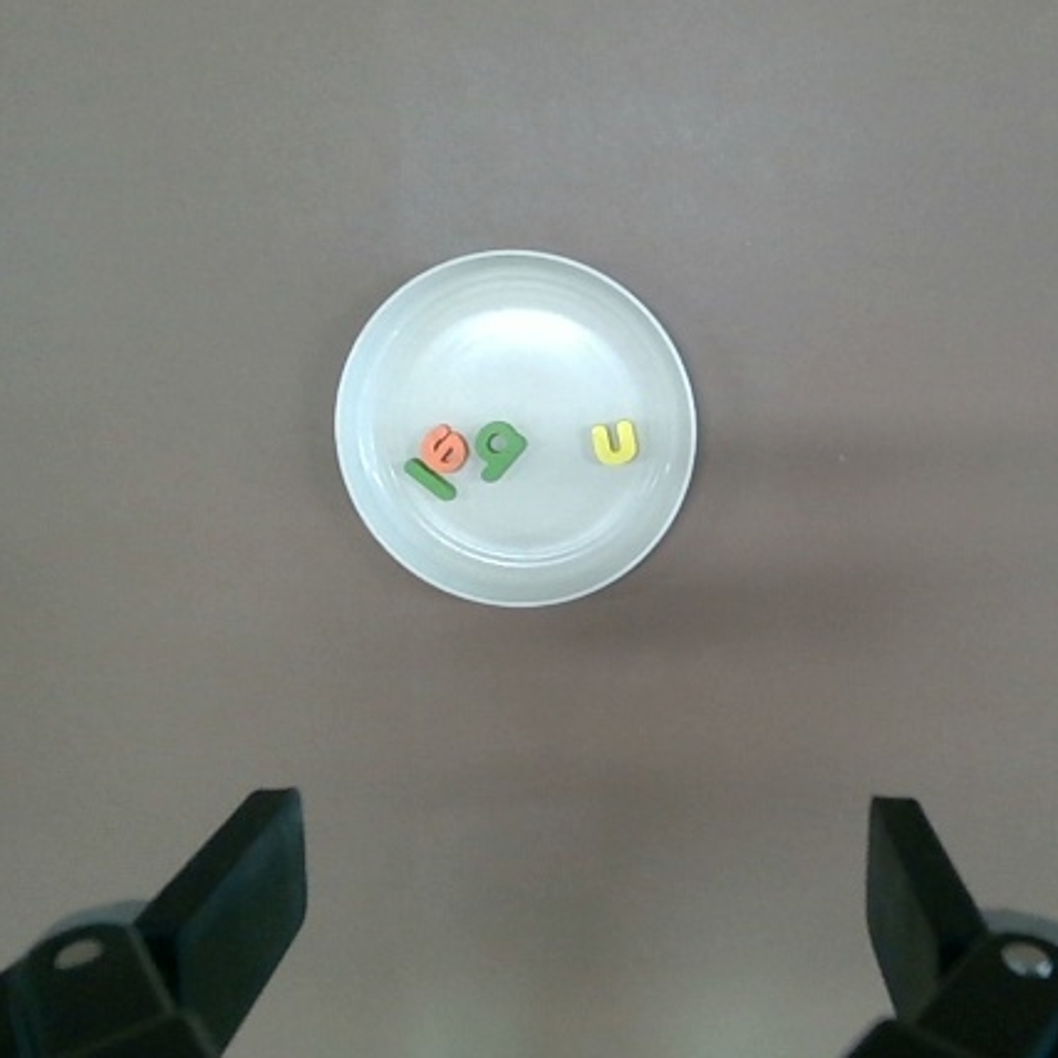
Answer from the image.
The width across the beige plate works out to 19.9cm.
